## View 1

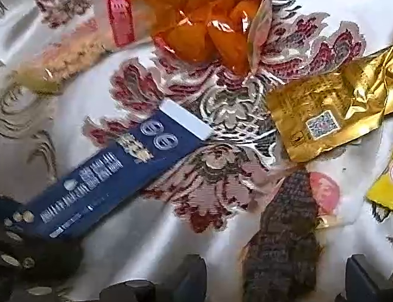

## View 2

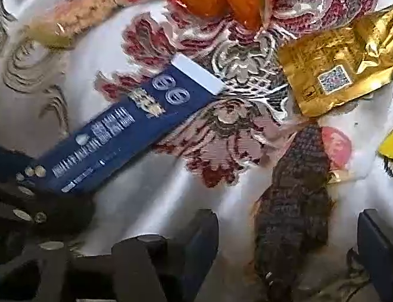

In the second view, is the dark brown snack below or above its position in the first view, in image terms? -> Above
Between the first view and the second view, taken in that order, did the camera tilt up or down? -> Down
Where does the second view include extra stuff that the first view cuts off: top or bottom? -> Bottom
